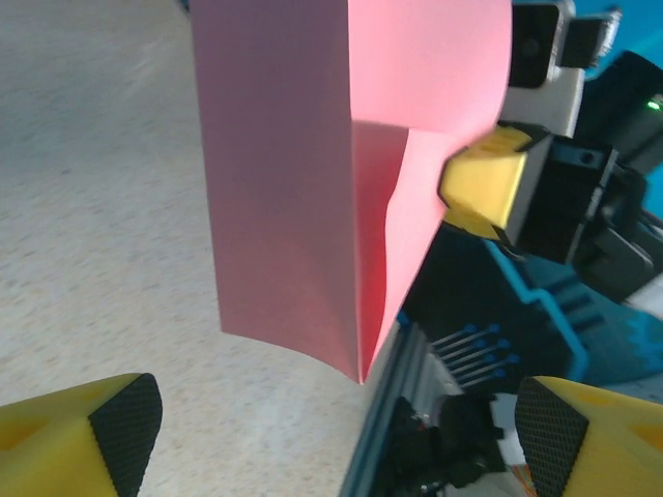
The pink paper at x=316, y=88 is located 8.5 cm from the end effector's fingertips.
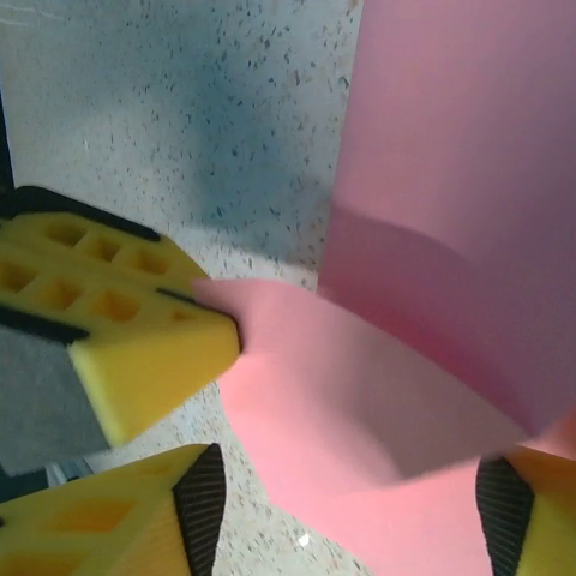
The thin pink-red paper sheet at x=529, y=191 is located 6.6 cm from the end effector's fingertips.
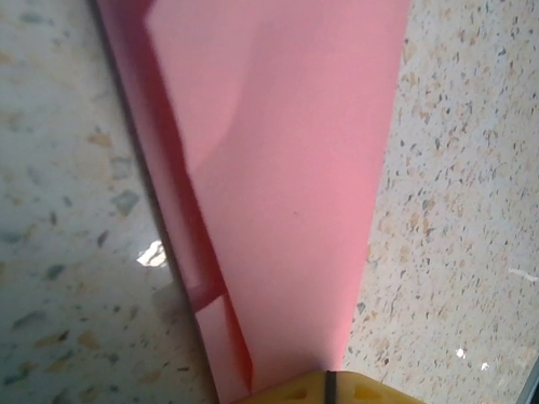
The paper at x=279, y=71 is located 6.7 cm from the end effector's fingertips.
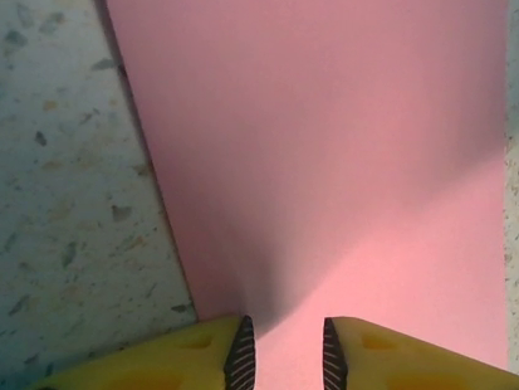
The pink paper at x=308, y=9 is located 6.1 cm from the end effector's fingertips.
